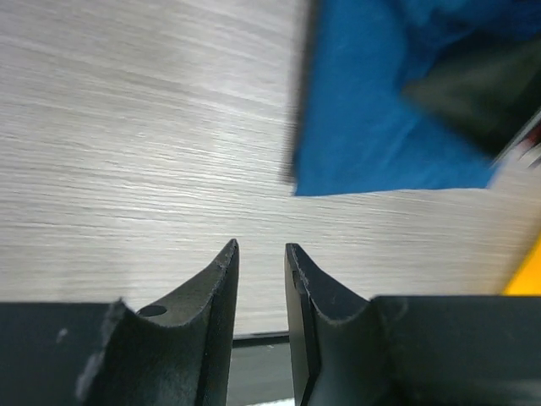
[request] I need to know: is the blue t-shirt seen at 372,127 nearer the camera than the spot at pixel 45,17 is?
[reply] No.
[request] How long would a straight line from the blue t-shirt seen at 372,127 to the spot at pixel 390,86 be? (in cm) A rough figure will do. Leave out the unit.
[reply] 3
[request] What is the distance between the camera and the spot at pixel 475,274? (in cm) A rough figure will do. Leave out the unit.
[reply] 45
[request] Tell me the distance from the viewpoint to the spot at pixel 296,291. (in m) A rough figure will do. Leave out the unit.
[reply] 0.09
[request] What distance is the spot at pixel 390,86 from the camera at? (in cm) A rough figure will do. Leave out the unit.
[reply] 24
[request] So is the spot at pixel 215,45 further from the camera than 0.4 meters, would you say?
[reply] No.
